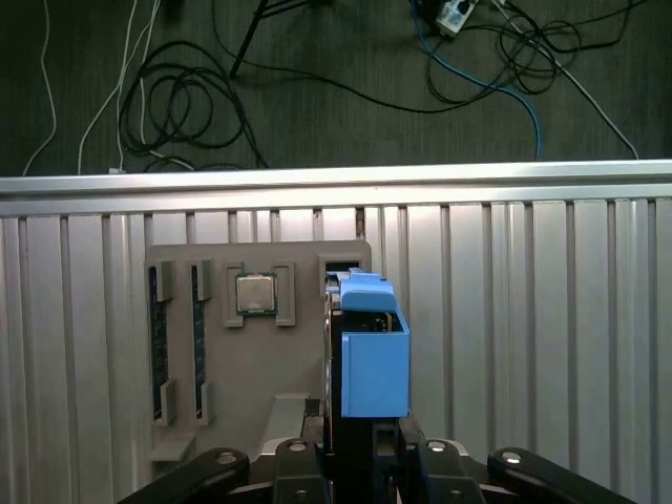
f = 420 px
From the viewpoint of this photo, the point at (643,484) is 39.7 cm away.
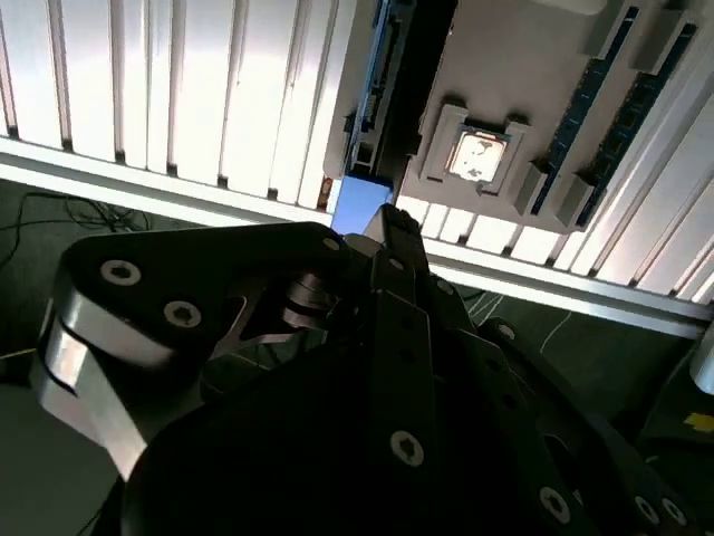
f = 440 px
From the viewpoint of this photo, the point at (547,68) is 29.2 cm away.
